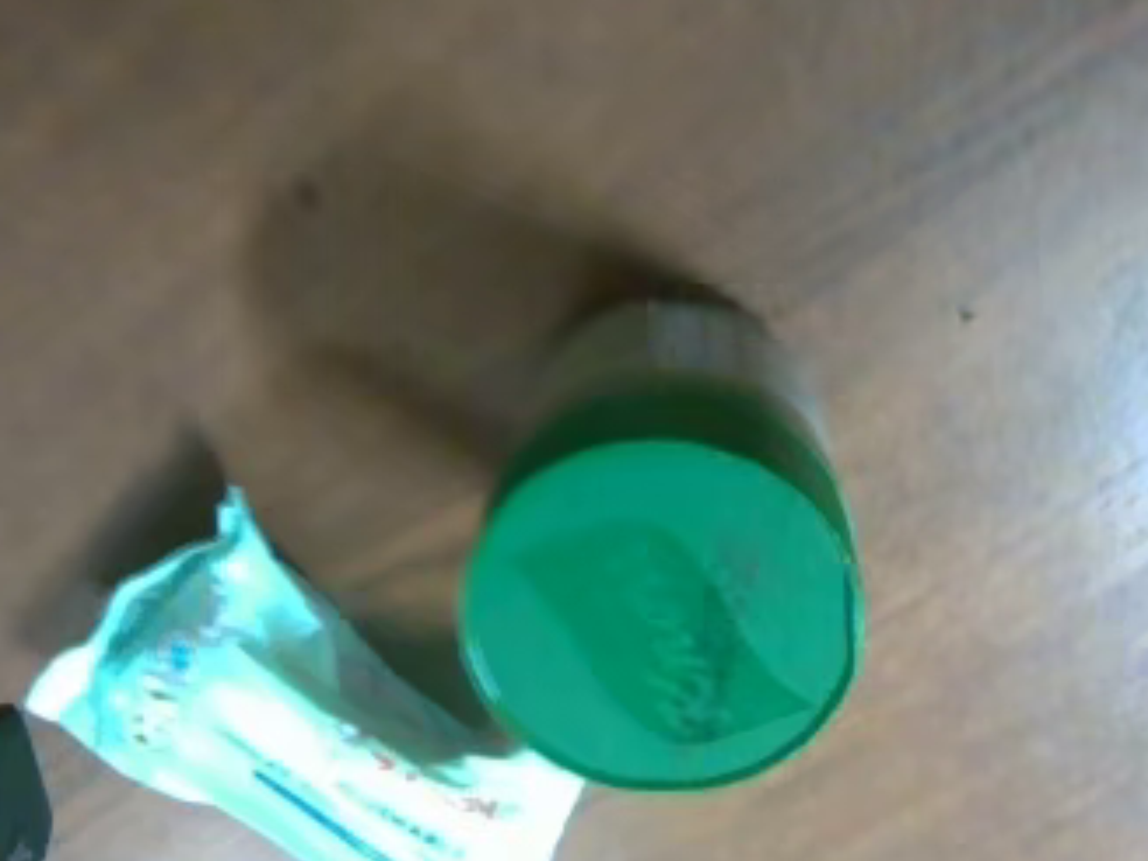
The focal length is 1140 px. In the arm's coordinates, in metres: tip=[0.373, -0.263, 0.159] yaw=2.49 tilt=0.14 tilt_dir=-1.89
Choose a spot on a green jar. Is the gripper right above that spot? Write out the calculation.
Green jar: pixel (659, 593)
Going straight down, the gripper lands at: (666, 402)
Error right in the picture ~ -0.001 m
Error up in the picture ~ -0.028 m
Picture right, in the arm's axes = (cos(yaw), sin(yaw)) = (cos(2.49), sin(2.49)) = (-0.795, 0.606)
Picture up, in the arm's axes = (-sin(yaw), cos(yaw)) = (-0.606, -0.795)
Move = error right * picture right + error up * picture up = -0.001 * (-0.795, 0.606) + (-0.028) * (-0.606, -0.795) = (0.018, 0.022) m
New position = tip + move = (0.373, -0.263) + (0.018, 0.022) = (0.391, -0.241) m
Length of the move = sqrt(0.018**2 + 0.022**2) = 0.028 m
Lined up (within 0.02 m)? 0.028 >= 0.02, so no
